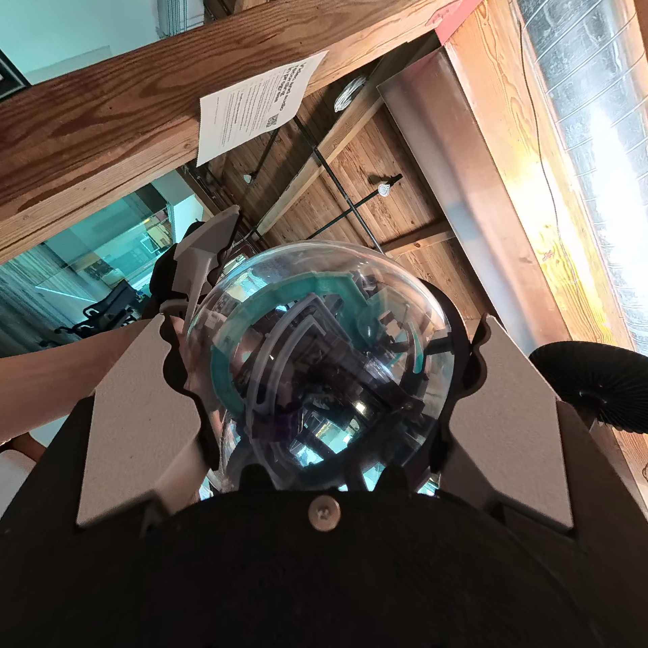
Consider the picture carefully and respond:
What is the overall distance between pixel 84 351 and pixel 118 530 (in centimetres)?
27.3

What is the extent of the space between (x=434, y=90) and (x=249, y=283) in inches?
68.76

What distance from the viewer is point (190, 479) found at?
66 millimetres

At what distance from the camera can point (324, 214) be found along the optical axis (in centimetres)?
383.0

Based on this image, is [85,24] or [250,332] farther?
[85,24]

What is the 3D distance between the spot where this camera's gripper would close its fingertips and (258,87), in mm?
852

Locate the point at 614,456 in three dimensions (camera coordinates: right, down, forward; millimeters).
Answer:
(2584, 1174, 2416)

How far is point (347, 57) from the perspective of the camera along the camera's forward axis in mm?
939

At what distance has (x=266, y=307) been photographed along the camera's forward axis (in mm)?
124

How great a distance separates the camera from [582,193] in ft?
4.01

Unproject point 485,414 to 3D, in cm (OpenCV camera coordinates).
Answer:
(4.3, 2.4, 7.3)

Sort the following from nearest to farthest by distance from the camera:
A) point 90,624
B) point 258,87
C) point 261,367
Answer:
point 90,624
point 261,367
point 258,87

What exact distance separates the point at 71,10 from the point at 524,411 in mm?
3790

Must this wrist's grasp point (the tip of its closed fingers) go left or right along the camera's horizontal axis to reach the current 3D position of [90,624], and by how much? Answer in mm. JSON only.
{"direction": "left", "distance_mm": 33}

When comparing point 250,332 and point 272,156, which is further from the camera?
point 272,156

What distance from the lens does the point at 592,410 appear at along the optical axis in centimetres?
88.5

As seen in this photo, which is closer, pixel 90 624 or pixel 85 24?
pixel 90 624

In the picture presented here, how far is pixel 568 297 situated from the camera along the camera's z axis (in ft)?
5.80

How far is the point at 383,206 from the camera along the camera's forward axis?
302.2cm

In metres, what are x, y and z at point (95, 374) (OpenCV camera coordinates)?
(-0.211, 0.046, 0.250)

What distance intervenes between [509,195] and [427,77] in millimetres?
787

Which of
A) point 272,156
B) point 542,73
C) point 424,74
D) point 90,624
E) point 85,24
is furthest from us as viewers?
point 272,156

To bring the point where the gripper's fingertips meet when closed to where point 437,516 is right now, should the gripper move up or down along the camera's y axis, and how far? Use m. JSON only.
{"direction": "down", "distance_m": 0.049}

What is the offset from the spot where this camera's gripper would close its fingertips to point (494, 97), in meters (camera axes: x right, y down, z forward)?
(0.847, -1.109, 1.195)

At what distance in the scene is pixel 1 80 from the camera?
0.44 meters

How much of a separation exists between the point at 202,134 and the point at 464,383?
2.962 ft

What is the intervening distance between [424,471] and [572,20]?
155.6 centimetres
